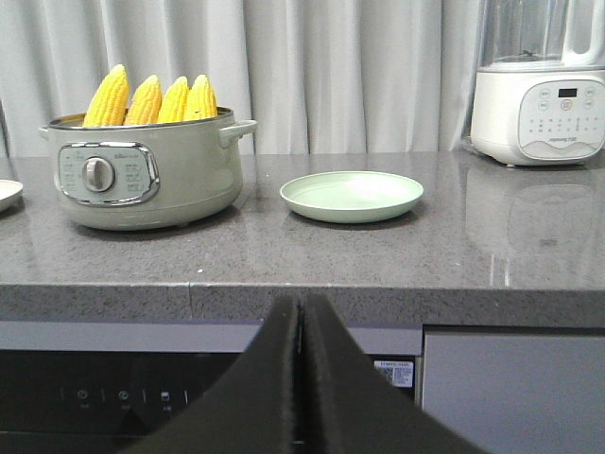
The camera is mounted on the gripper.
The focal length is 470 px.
Report the depth value at the green plate at (352, 196). [cm] Format: JSON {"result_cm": 69.3}
What's the distance between the surface at (328, 278) and the green plate at (352, 196) (cm)? Format: JSON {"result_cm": 26.1}
From where this photo was taken, how far away is the corn at (152, 99) (cm)? Format: JSON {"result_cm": 68.6}
